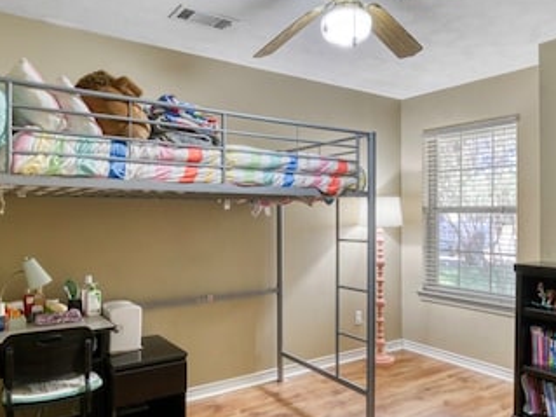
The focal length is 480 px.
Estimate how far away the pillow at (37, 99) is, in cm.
196.1
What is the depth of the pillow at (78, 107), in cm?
211.3
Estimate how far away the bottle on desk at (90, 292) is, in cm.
285.4
